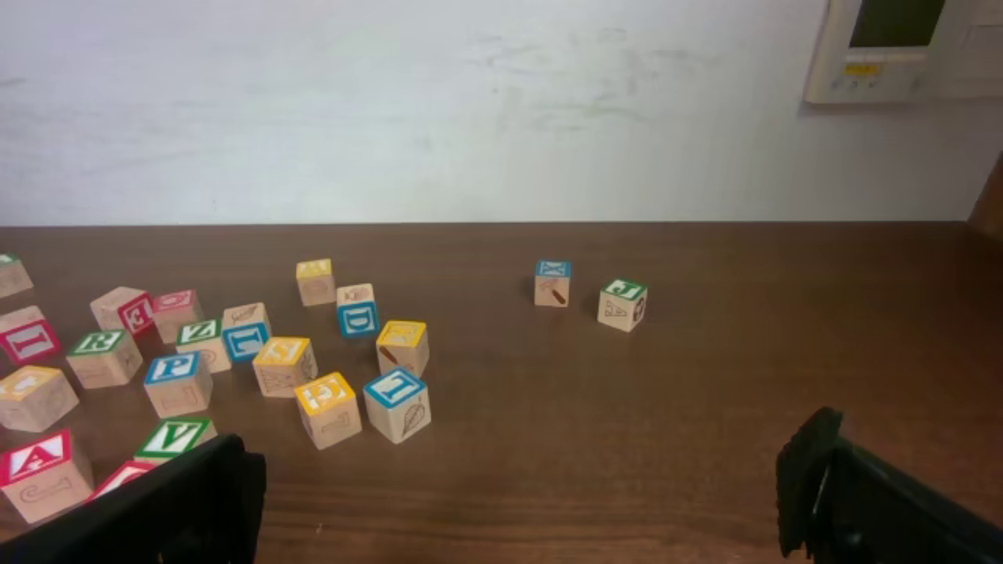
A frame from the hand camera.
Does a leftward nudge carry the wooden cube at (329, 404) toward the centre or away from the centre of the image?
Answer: away from the centre
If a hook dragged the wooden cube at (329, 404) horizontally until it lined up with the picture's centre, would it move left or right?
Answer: right
